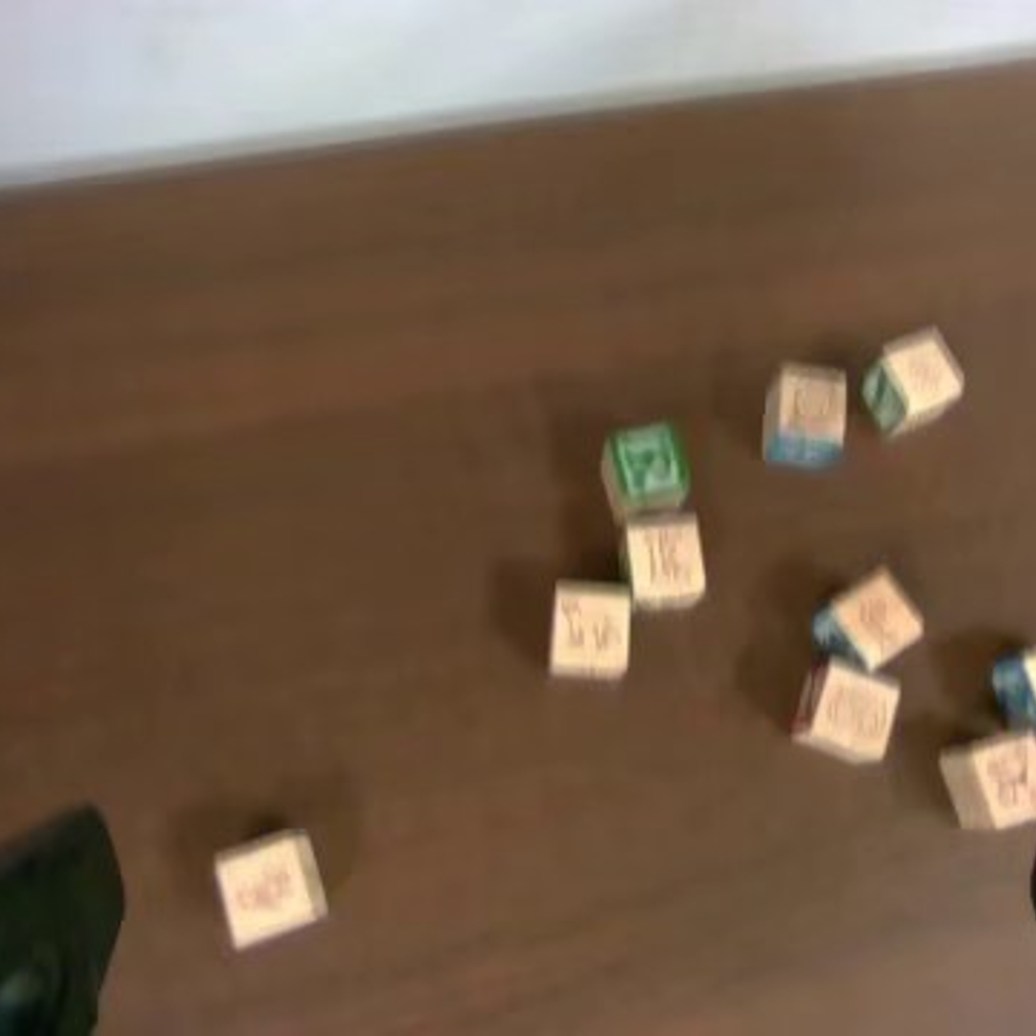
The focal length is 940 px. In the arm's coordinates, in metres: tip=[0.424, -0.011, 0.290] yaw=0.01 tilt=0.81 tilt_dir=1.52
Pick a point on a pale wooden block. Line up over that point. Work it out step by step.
Pale wooden block: at (271, 887)
Spot straight below the gripper: (531, 856)
Gap right in the picture ≈ -0.093 m
Gap up in the picture ≈ -0.012 m
Picture right, in the arm's axes = (cos(yaw), sin(yaw)) = (cos(0.01), sin(0.01)) = (1.000, 0.010)
Picture up, in the arm's axes = (-sin(yaw), cos(yaw)) = (-0.010, 1.000)
Move = gap right · picture right + gap up · picture up = -0.093 · (1.000, 0.010) + (-0.012) · (-0.010, 1.000) = (-0.093, -0.013) m
New position = tip + move = (0.424, -0.011) + (-0.093, -0.013) = (0.331, -0.024) m
Length of the move = √((-0.093)² + (-0.013)²) = 0.094 m
Lined up to begin with (within 0.02 m)? 0.094 ≥ 0.02, so no
